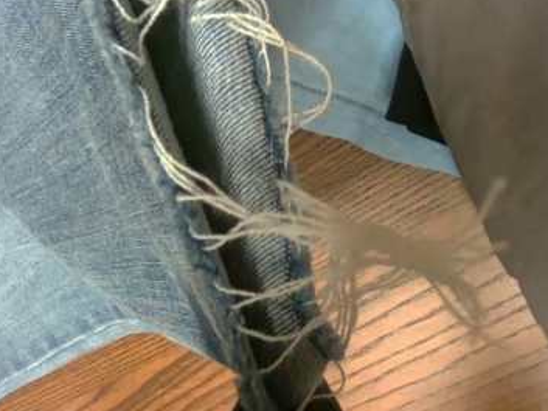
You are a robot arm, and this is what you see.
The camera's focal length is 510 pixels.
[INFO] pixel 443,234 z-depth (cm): 21.3
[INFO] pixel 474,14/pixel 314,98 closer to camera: pixel 474,14
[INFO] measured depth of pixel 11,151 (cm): 23.5
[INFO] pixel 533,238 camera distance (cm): 17.9
